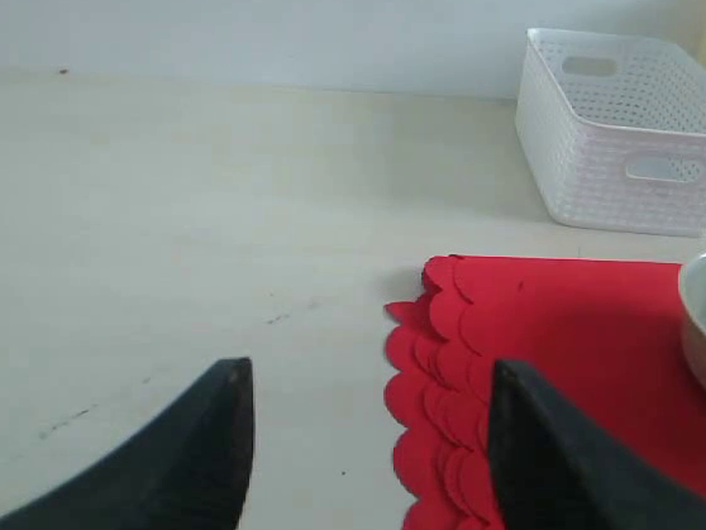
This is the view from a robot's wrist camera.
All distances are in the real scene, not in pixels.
**Question:** What's the distance between point <160, 160> and point <691, 104>?
**Answer:** They're about 45.4cm apart.

**Question:** What's the distance to point <18, 143> from the camera position?
**Answer:** It's 52.8cm away.

**Question:** Could you estimate how far point <685, 343> is from the camera?
**Answer:** Approximately 34.4cm.

**Question:** depth of point <691, 104>
**Answer:** Somewhere near 52.6cm.

**Question:** Determine whether point <266, 108> is positioned farther from the camera than point <635, 171>. (yes/no)
**Answer:** Yes

